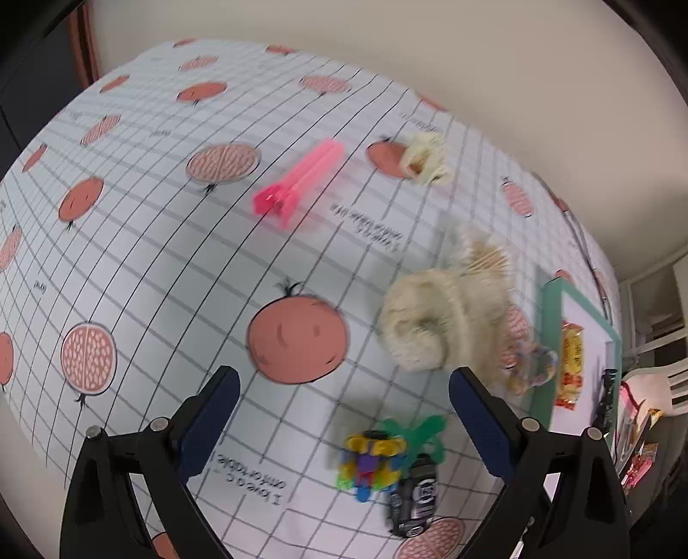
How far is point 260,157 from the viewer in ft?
0.732

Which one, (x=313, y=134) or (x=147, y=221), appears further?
(x=313, y=134)

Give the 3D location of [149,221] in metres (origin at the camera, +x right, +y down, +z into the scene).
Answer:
(-0.168, -0.065, 0.178)

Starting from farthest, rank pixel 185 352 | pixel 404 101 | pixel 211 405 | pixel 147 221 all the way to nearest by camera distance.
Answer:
pixel 404 101 → pixel 147 221 → pixel 185 352 → pixel 211 405

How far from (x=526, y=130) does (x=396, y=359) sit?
1.568 feet

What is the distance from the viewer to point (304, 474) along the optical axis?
148 mm

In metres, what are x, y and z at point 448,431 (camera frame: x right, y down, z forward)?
(0.084, 0.108, 0.178)

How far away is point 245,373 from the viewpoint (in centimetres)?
16.3

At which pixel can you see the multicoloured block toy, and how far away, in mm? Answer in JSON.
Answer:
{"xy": [370, 460], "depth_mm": 129}

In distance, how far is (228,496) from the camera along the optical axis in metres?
0.129

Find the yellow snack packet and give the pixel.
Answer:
(571, 365)

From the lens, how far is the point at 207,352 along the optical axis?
16.1cm

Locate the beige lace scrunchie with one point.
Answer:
(434, 318)

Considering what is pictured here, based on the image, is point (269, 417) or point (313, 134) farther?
point (313, 134)

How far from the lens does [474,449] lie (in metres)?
0.177

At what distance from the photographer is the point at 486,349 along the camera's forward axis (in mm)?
187

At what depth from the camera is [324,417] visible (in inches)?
6.47

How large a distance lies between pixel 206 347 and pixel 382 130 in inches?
11.79

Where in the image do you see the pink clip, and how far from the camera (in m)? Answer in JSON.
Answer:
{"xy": [301, 183], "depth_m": 0.193}

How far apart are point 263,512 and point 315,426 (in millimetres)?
79

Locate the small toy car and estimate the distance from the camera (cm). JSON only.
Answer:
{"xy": [413, 494], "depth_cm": 13.1}

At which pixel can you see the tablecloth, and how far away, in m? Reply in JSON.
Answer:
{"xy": [171, 240], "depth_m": 0.178}

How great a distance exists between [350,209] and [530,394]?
0.257m
